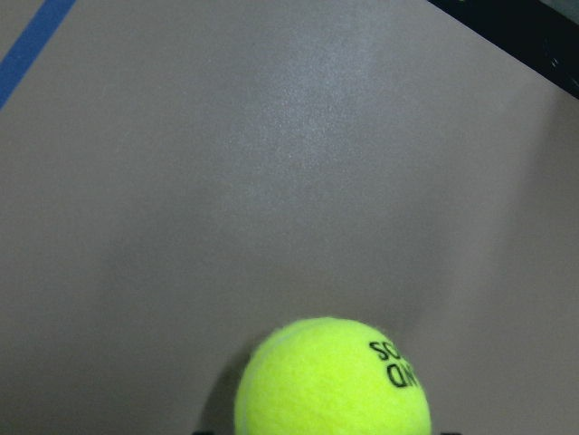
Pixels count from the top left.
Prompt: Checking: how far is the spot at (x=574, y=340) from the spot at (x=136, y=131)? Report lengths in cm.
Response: approx. 24.4 centimetres

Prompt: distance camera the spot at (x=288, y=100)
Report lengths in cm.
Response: approx. 19.8 centimetres

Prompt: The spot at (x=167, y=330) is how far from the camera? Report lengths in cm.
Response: approx. 17.3 centimetres

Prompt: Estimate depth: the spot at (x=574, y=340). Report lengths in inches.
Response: approx. 8.7 inches

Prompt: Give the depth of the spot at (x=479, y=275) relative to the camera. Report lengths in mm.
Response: approx. 212 millimetres

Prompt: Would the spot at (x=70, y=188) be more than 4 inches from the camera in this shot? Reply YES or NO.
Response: YES

